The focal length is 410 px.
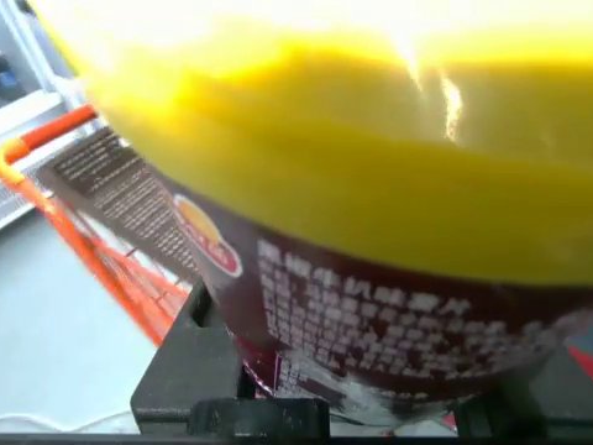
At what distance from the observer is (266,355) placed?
65 millimetres

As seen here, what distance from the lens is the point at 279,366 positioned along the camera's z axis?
66mm

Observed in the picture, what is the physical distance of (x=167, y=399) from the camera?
0.242 ft

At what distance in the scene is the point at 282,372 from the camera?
68 millimetres
